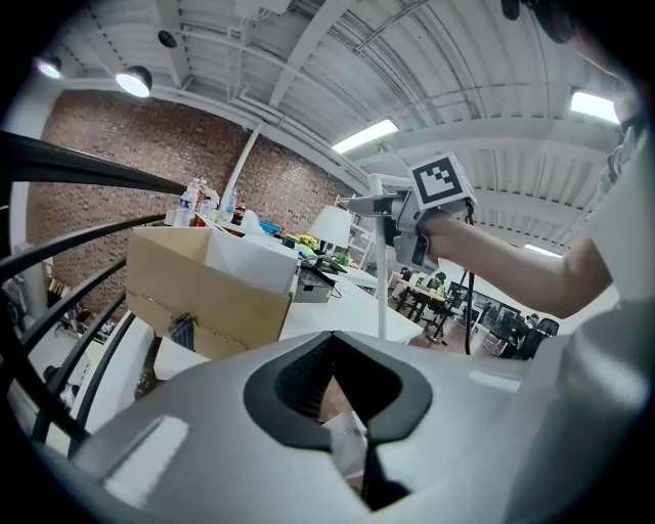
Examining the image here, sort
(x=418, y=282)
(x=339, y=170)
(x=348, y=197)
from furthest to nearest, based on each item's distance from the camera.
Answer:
(x=348, y=197) > (x=339, y=170) > (x=418, y=282)

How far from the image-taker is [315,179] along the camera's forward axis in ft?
10.27

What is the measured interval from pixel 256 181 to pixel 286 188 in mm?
590

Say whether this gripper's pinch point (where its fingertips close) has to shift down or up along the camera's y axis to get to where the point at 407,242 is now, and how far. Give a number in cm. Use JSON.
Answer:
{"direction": "up", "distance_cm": 7.7}

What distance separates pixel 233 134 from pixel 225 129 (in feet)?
0.61

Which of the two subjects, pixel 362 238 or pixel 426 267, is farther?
pixel 362 238

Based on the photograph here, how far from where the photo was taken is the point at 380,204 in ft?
0.76

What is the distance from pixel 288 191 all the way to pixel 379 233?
3.06 meters

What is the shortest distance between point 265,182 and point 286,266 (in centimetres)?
290.0

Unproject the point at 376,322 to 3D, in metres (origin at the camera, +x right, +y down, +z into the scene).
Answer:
(0.168, 0.226, 0.500)

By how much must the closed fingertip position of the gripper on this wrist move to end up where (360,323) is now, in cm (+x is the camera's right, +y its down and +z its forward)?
(9.6, 15.5, 34.9)

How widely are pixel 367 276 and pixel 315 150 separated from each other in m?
2.88

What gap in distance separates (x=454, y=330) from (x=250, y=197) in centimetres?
579.5

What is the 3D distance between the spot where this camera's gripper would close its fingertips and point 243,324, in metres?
0.13

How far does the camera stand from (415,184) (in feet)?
0.57

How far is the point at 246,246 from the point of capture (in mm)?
358

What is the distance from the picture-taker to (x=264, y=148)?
2.44 meters

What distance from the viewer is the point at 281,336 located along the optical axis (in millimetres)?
283

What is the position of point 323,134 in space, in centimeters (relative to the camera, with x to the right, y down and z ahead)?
(-7.4, -255.9, 272.5)

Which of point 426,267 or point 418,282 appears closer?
point 426,267

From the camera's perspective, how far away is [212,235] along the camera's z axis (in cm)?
34.0

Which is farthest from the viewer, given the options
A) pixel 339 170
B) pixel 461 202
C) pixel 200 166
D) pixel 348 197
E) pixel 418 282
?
pixel 348 197

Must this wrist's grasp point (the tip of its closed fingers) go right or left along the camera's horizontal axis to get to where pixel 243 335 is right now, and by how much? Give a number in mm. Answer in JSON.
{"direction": "left", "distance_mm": 113}

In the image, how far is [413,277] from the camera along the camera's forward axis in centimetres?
279.3

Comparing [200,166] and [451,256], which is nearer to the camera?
[451,256]

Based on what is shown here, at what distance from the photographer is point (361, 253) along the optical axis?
4.42m

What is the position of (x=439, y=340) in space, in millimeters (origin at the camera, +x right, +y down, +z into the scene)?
(2083, 1542, 2315)
